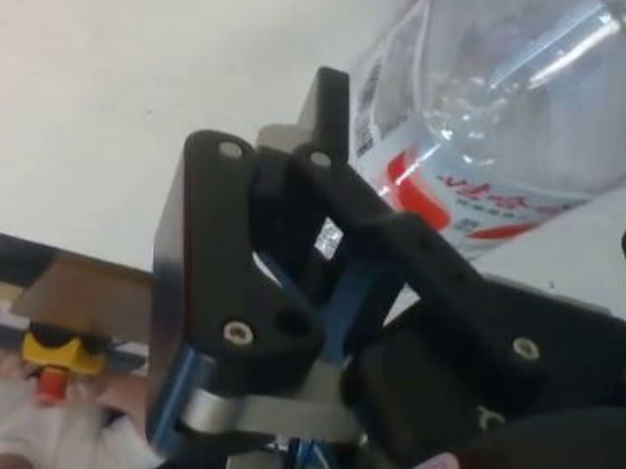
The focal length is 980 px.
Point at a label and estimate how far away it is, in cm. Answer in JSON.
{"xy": [413, 170], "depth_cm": 24.6}
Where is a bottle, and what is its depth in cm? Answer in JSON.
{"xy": [521, 94], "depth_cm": 21.6}
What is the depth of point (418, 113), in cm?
23.4
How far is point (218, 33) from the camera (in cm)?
31.6
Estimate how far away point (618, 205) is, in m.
0.403
